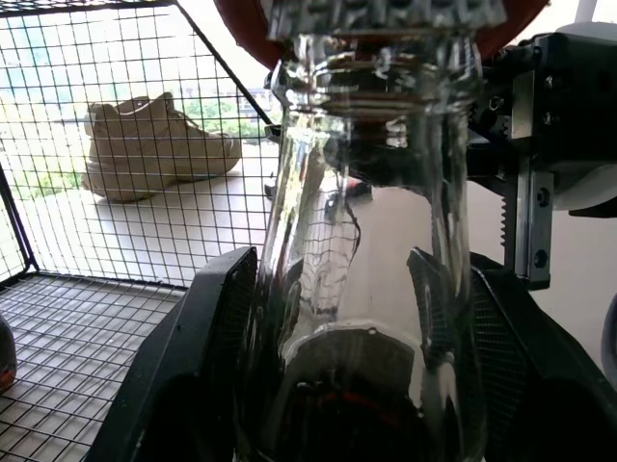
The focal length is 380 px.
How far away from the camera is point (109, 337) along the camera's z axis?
25.6cm

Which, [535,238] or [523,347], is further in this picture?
[535,238]

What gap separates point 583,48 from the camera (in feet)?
0.38

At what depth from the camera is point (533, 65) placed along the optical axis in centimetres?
11.7

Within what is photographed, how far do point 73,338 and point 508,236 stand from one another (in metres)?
0.27

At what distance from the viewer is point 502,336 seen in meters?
0.06

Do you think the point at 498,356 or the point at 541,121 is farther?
the point at 541,121

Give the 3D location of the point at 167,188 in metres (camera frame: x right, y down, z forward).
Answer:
(-0.209, -0.064, 0.563)

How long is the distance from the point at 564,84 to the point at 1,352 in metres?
0.29

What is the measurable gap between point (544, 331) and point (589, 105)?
9.4cm

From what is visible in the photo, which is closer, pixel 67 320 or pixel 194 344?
pixel 194 344

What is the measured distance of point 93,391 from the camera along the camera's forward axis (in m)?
0.21

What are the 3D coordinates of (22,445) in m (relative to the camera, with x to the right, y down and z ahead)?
(-0.140, 0.105, 0.183)

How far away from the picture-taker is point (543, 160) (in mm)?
120

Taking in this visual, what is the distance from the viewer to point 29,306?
29.1 cm

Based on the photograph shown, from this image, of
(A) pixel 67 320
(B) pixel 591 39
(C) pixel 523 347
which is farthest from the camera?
(A) pixel 67 320

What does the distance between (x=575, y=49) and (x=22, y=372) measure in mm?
313

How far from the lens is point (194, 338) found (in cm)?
6.3

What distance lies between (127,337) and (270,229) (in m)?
0.23

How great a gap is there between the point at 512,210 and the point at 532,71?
0.04 metres

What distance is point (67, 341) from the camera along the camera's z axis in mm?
253

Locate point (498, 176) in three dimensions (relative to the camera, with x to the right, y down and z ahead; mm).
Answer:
(67, -19, 132)

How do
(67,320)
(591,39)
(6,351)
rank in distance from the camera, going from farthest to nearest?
(67,320) → (6,351) → (591,39)
